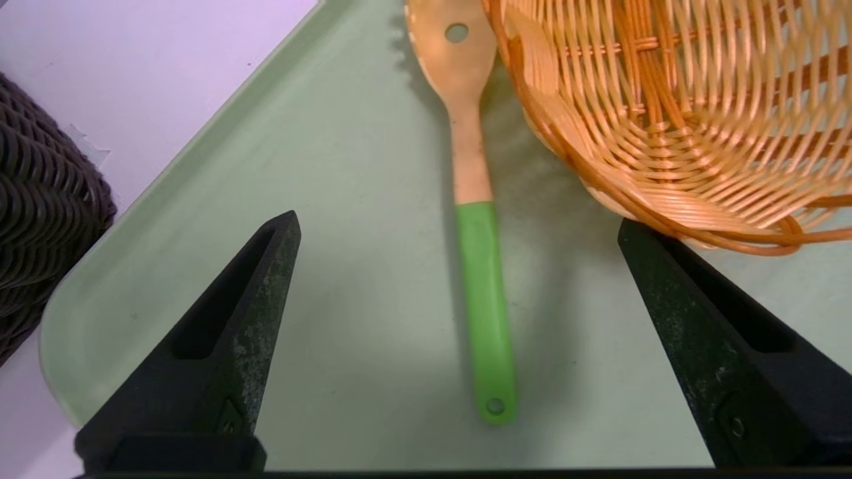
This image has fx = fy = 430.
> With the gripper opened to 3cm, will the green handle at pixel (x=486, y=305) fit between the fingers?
Yes
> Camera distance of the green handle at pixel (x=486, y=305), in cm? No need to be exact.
Around 15cm.
